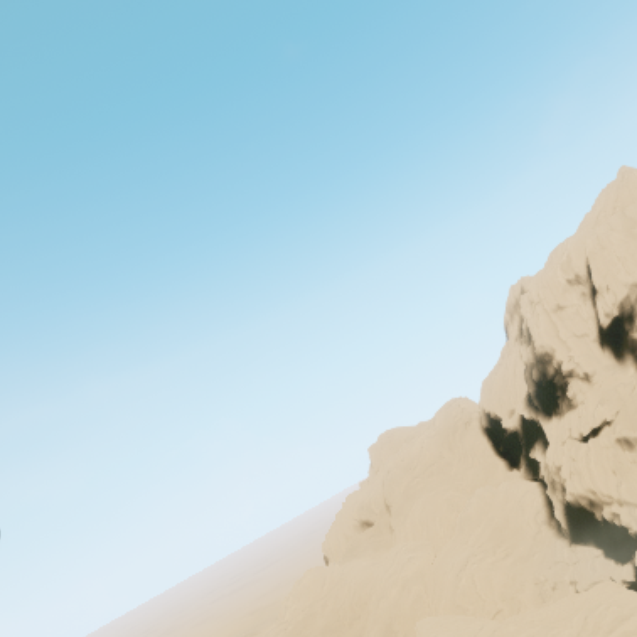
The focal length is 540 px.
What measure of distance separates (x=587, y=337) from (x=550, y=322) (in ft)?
16.0

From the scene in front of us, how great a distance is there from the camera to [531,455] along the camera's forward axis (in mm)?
76979

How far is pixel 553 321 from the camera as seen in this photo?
63432 millimetres

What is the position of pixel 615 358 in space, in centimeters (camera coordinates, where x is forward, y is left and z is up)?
(6267, -3726, -496)

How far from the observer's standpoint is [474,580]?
6837 cm

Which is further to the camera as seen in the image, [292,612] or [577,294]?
[292,612]

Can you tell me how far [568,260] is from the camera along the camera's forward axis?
6242cm

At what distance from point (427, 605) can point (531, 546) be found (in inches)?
621

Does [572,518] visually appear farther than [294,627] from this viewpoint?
No

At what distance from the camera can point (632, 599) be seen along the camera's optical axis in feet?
146

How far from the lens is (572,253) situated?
6241cm

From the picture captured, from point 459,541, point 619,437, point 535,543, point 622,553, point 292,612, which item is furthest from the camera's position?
point 292,612

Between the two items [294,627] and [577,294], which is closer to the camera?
[577,294]

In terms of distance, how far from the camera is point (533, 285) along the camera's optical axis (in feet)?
216

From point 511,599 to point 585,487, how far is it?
18.1m

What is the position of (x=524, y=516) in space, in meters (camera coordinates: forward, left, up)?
(73.00, -28.97, -27.29)

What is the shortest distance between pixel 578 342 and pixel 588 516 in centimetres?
2051

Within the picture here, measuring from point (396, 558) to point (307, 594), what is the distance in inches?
565

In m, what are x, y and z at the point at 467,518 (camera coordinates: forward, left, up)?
(77.97, -22.19, -28.84)

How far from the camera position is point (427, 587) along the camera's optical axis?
73.9m

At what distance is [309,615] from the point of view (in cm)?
7881

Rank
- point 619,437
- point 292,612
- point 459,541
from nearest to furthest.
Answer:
point 619,437, point 459,541, point 292,612

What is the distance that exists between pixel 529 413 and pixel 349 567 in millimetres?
35090
